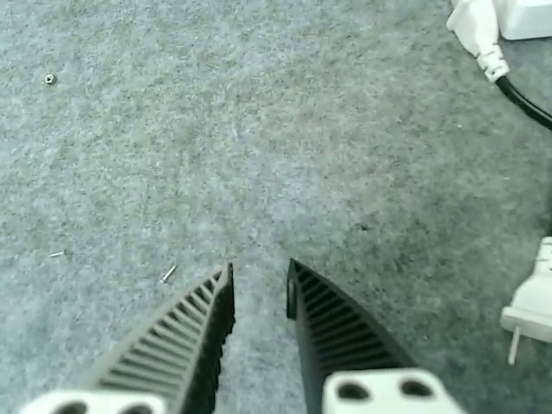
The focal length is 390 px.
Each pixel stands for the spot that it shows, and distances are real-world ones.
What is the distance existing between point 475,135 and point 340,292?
8.8 cm

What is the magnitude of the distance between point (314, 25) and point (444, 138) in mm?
78

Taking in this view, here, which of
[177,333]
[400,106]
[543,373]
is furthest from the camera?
[400,106]

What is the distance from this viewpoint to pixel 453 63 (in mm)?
163

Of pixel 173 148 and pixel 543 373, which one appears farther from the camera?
pixel 173 148

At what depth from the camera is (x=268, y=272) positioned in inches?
5.87

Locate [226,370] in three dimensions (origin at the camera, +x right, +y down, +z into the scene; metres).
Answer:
(-0.015, 0.060, 0.142)

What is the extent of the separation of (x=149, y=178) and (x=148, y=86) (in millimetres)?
45

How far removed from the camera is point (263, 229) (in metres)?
0.154

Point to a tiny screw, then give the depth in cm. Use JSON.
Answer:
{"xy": [49, 78], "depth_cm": 19.4}

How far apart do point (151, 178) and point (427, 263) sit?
0.381ft

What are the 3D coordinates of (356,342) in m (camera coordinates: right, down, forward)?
(0.021, 0.033, 0.094)

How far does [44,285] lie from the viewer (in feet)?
0.542

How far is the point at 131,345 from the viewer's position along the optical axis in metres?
0.088

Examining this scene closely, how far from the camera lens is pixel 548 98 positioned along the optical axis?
15.2cm

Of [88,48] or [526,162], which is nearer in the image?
[526,162]

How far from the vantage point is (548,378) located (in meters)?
0.131

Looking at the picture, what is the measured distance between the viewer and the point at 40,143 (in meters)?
0.185
